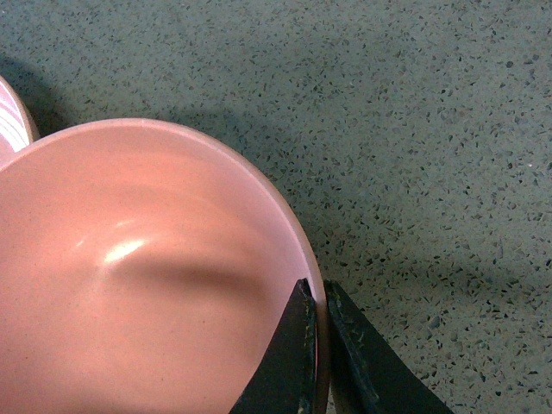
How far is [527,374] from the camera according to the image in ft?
0.422

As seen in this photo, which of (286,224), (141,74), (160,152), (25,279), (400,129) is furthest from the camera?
(141,74)

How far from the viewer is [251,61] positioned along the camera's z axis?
0.188 m

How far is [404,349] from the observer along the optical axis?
0.454ft

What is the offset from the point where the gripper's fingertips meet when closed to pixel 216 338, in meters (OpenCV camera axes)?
(-0.031, 0.028, 0.034)

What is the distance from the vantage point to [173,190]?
0.429ft

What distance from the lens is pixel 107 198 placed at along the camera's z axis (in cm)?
13.5

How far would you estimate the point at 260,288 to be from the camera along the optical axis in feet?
0.428

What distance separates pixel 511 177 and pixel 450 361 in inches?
3.23

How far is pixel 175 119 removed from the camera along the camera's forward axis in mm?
187

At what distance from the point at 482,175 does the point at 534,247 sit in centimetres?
3.5

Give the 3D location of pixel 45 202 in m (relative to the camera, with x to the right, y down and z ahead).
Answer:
(-0.085, -0.003, 0.126)

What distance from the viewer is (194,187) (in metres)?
0.126

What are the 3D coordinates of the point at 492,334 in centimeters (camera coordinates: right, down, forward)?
(8.5, 4.8, 13.4)

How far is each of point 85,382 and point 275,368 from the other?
10.8cm

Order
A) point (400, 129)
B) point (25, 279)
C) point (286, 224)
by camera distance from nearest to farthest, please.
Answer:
1. point (286, 224)
2. point (25, 279)
3. point (400, 129)

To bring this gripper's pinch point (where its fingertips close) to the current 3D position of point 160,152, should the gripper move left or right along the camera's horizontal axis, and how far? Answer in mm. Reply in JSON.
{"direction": "left", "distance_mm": 46}

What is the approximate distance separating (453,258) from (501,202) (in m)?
0.032

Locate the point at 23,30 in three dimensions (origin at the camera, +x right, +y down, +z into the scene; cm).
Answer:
(-16.8, -12.0, 22.7)

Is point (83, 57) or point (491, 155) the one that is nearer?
point (491, 155)

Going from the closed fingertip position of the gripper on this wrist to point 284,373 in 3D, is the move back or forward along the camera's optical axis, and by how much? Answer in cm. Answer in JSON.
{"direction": "back", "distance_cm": 3.5}

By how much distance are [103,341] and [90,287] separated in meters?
0.023

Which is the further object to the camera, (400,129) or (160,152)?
(400,129)

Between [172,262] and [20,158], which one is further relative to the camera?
[172,262]

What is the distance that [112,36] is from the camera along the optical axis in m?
0.210

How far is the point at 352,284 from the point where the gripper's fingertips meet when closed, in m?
0.055

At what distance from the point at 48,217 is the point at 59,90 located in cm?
11.7
